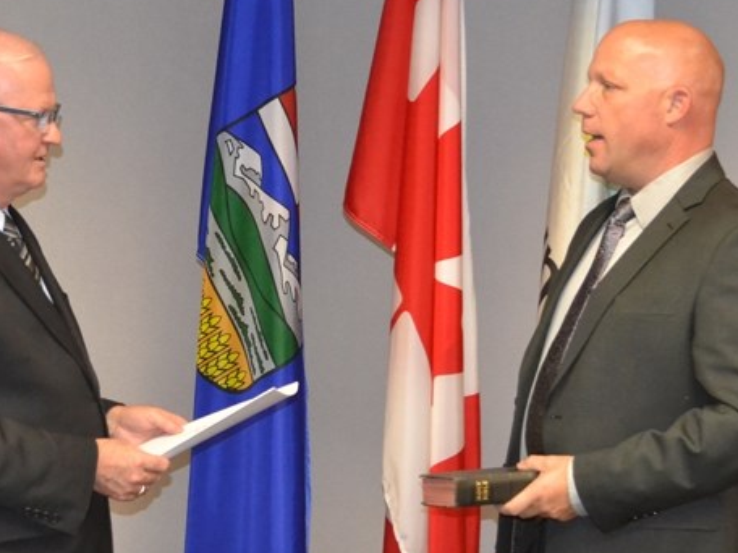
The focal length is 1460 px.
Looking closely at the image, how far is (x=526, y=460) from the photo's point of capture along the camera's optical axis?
2388mm

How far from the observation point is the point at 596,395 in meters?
2.38

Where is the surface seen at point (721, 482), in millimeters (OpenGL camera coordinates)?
(538, -315, -2253)

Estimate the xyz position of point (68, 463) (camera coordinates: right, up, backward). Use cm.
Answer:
(-48, -30, -232)

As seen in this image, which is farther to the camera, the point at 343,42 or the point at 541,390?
the point at 343,42

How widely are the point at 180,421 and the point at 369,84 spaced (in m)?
1.26

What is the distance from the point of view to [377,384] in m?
4.13

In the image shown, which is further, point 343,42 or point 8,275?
point 343,42

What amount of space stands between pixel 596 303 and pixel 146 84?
178cm

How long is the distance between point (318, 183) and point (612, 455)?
6.87ft

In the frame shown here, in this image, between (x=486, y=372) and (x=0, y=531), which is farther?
(x=486, y=372)

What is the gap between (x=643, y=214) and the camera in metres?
2.46

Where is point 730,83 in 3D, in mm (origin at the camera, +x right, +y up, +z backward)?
(870, 465, -3546)

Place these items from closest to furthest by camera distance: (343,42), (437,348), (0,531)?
1. (0,531)
2. (437,348)
3. (343,42)

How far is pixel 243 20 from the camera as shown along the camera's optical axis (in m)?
3.44

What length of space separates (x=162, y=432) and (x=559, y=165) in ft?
4.08

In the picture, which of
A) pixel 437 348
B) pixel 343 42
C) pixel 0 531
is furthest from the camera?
pixel 343 42

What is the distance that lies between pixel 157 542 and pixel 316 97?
133 cm

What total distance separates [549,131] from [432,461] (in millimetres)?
979

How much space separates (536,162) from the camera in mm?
3875

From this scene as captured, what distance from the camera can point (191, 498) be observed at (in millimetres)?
3589

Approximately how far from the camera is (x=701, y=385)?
7.55 feet

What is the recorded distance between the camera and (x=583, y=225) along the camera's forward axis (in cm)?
271
